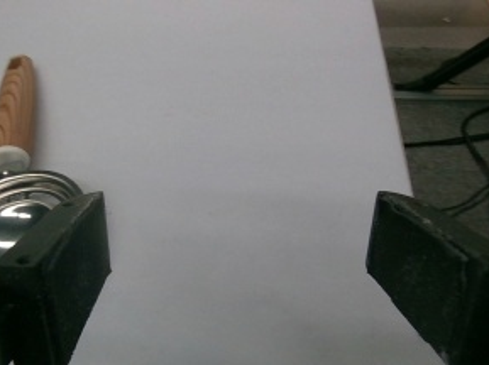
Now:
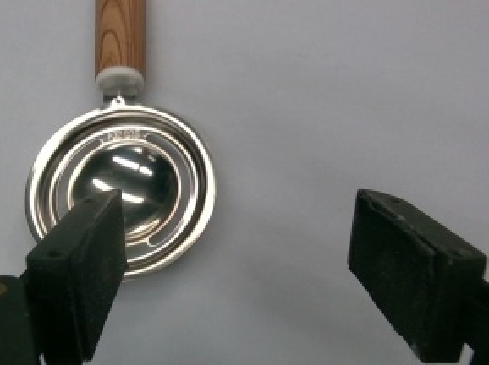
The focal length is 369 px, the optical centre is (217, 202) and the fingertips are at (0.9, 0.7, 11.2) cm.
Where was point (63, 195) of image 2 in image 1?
out of view
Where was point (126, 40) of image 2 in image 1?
[12, 129]
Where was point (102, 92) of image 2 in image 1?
out of view
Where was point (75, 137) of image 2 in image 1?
out of view
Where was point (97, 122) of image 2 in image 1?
out of view
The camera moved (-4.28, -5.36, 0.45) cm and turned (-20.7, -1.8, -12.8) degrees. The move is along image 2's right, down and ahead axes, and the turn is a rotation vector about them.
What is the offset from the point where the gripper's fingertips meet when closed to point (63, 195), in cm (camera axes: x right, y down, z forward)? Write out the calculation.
Same point in image 1: out of view, so can't triangulate
Depth by eye ~ 14.9 cm
Right of the camera = (x - centre x) * depth / focal length = (63 - 217) * 14.9 / 369 = -6.2 cm
Down from the camera = (y - centre y) * depth / focal length = (195 - 202) * 14.9 / 369 = -0.3 cm
From the fingertips = (right, down, depth) - fingertips = (-6.2, -0.3, 14.9) - (0.9, 0.7, 11.2) = (-7.1, -1.0, 3.7) cm
Between the fingers? no
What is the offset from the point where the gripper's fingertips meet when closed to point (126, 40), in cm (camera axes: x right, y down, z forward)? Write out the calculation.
Same point in image 1: (12, 129)
Lens distortion: small
Without the rotation = (12, 129) rotated by (20.7, 1.8, 12.8) degrees = (33, -77)
Disparity in y = -77 - 40 = -117 px
Pixels from centre = -77 - 202 = -279 px
Depth = (focal length * move down - pixels from centre * move ahead) / disparity = (369 * (-5.36) - (-279) * 0.45) / (-117) = (-1977.84 - (-125.55)) / (-117) = -1852.29 / (-117) = 15.8 cm
Right of the camera = (x - centre x) * depth / focal length = (126 - 217) * 15.8 / 369 = -3.9 cm
Down from the camera = (y - centre y) * depth / focal length = (40 - 202) * 15.8 / 369 = -6.9 cm
From the fingertips = (right, down, depth) - fingertips = (-3.9, -6.9, 15.8) - (0.9, 0.7, 11.2) = (-4.8, -7.6, 4.6) cm
Between the fingers? no
